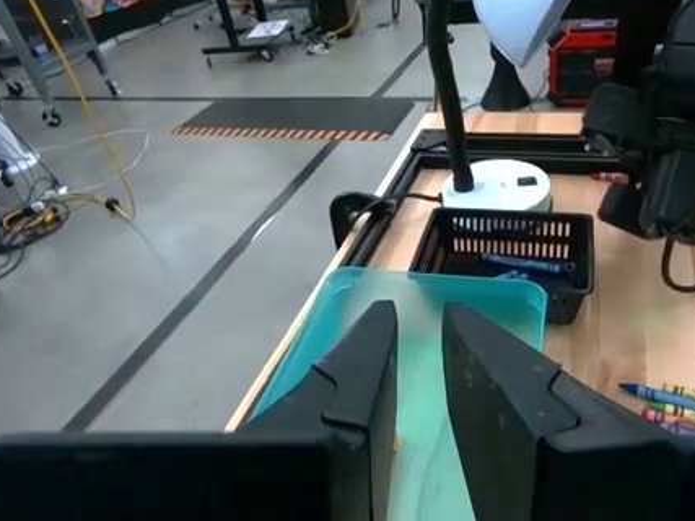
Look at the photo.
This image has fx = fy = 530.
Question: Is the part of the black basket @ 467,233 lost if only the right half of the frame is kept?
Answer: no

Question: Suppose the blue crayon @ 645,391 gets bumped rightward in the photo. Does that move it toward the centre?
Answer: no

